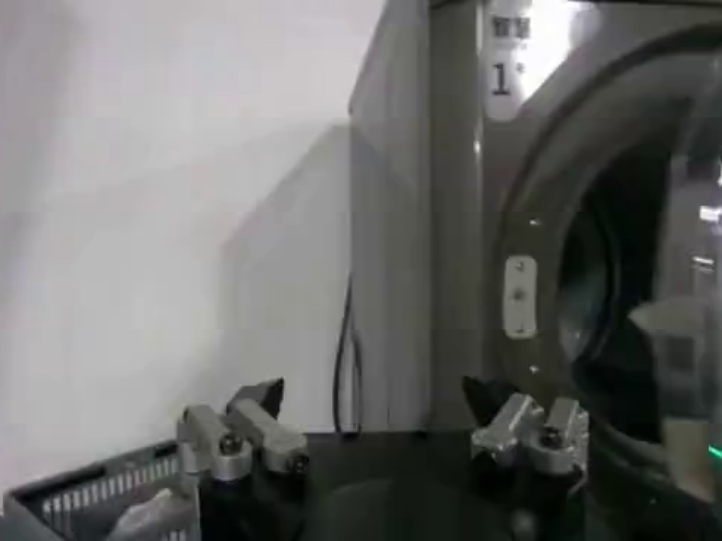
Of the two, pixel (393, 44) and the dryer @ (459, 222), the farther is pixel (393, 44).
The 3D distance between pixel (344, 33) and pixel (59, 235) comes to 100.1 cm.
The depth of pixel (633, 115) is 53.6 cm.
Pixel (506, 87) appears at a camera distance of 51.3 cm.
Compared with pixel (569, 194), pixel (344, 33) is farther from the lens by 93.8 cm.
Looking through the camera, pixel (80, 180) is about 130.9 cm away.
